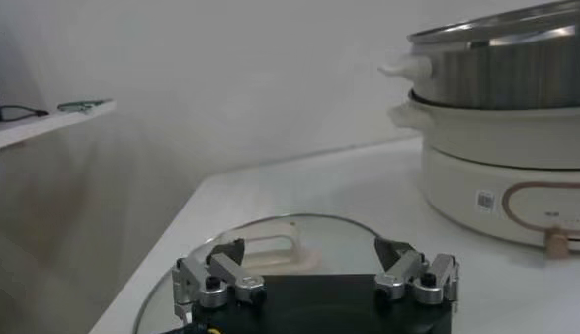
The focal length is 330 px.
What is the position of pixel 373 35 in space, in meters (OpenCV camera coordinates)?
(0.166, -0.260, 0.638)

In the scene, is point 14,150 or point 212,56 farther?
point 14,150

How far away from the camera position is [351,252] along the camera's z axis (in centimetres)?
37.7

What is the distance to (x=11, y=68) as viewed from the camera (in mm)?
707

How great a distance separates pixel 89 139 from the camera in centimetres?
75.2

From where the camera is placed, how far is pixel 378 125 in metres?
0.701

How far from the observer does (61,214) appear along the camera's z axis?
0.824 m

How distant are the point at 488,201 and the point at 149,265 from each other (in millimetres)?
428

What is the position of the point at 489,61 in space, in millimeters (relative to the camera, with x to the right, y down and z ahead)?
(174, -92, 280)

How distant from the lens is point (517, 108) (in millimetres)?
277

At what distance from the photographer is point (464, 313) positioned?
0.273 metres

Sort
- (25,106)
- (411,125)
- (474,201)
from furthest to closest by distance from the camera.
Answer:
(25,106) > (411,125) > (474,201)

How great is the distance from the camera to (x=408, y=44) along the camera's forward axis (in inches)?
25.21

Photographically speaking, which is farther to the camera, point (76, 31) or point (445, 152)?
point (76, 31)

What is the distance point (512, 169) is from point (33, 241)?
106.6 cm

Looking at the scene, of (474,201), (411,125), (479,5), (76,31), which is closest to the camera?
(474,201)

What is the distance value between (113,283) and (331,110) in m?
0.750

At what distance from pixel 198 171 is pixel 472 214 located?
1.925ft

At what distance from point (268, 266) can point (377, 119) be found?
462 millimetres

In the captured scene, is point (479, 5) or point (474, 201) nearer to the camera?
point (474, 201)

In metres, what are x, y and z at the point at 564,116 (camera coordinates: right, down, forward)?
(0.224, -0.042, 0.260)

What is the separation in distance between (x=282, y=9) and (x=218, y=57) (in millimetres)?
160

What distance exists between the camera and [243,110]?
0.708 m
